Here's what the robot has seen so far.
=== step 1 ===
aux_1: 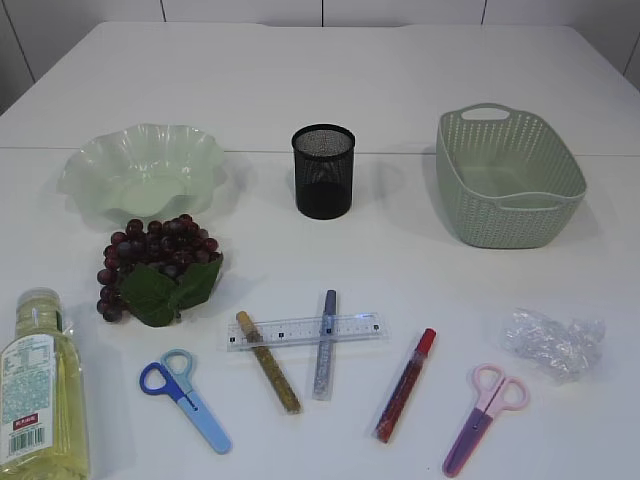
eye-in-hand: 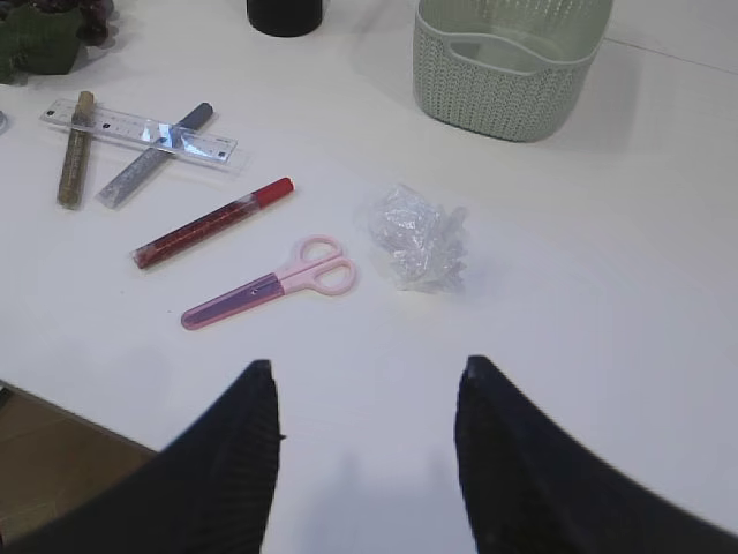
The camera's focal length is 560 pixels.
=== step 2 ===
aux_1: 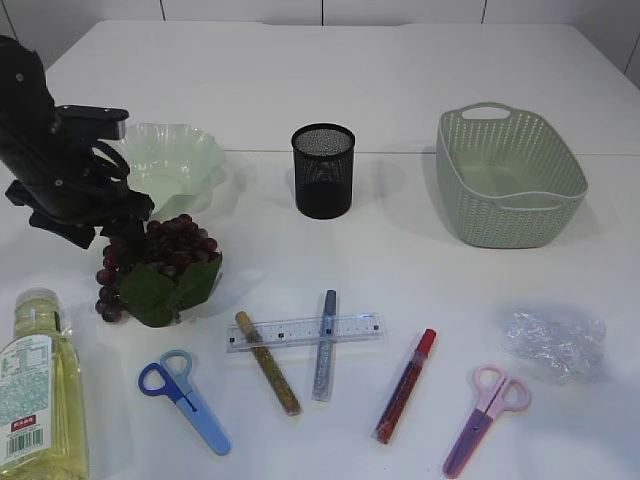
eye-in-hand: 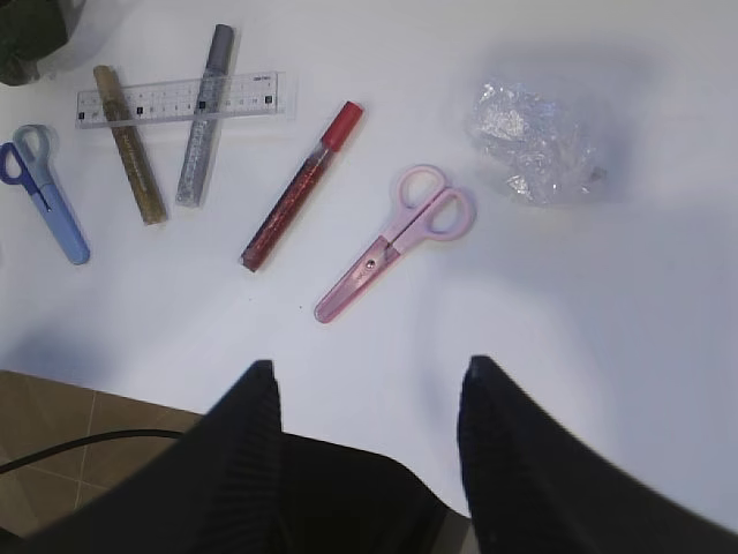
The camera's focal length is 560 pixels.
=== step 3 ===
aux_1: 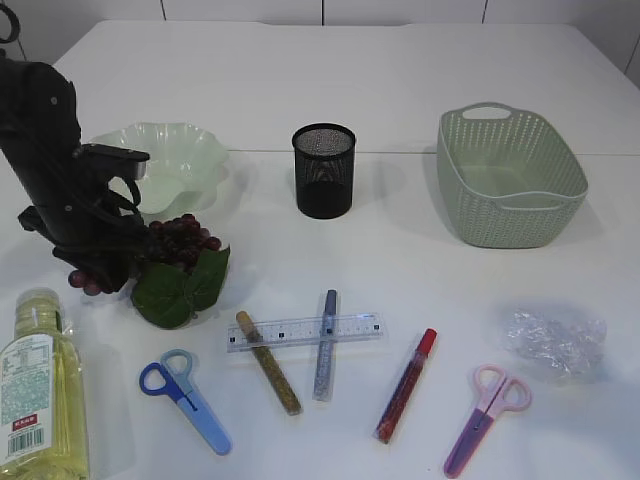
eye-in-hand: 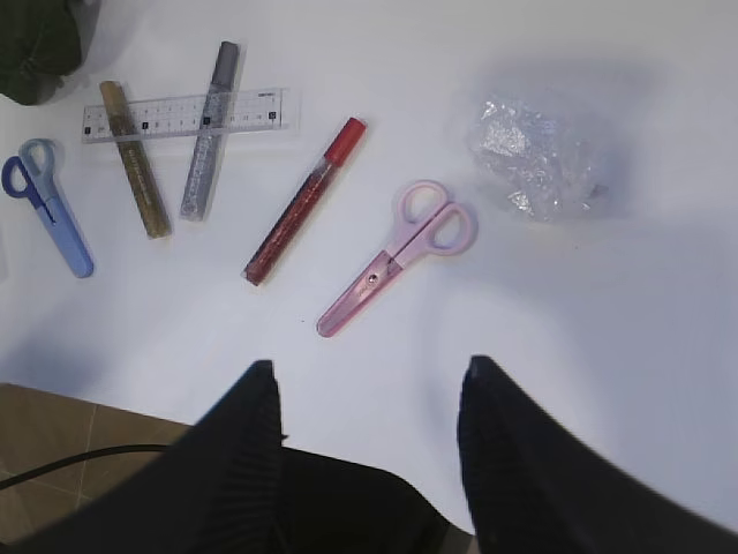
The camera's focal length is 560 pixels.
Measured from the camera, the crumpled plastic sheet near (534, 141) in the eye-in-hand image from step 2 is 0.313 metres away.
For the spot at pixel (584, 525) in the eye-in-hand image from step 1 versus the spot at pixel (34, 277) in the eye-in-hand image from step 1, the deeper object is the spot at pixel (34, 277) in the eye-in-hand image from step 1.
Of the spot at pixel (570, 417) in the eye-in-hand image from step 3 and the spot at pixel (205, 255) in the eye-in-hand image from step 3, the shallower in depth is the spot at pixel (570, 417) in the eye-in-hand image from step 3.
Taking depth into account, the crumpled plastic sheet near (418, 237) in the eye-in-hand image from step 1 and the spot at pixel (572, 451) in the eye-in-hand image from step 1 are 0.319 metres apart.
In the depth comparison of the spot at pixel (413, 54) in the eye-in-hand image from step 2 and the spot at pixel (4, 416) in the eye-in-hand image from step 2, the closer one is the spot at pixel (413, 54) in the eye-in-hand image from step 2.
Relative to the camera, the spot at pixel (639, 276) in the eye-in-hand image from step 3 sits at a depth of 0.324 metres.
